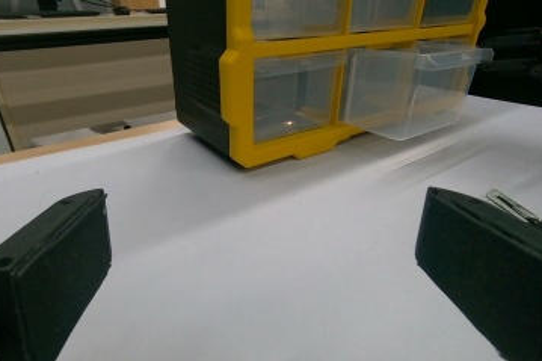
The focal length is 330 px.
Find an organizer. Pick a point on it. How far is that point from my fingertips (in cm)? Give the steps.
Where the fingertips would meet: pixel (254, 203), depth ≈ 11.4 cm
Organizer: pixel (302, 73), depth ≈ 32.8 cm
Forward = object depth − fingertip depth = 32.8 − 11.4 = 21.4 cm
Right of the fingertips ≈ 6.6 cm
Down from the fingertips ≈ -11.6 cm
Distance = √(forward² + right² + down²) = √(21.4² + 6.6² + (-11.6)²) = 25.2 cm
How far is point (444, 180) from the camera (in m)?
0.31
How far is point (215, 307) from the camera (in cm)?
18.8
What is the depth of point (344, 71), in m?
0.35
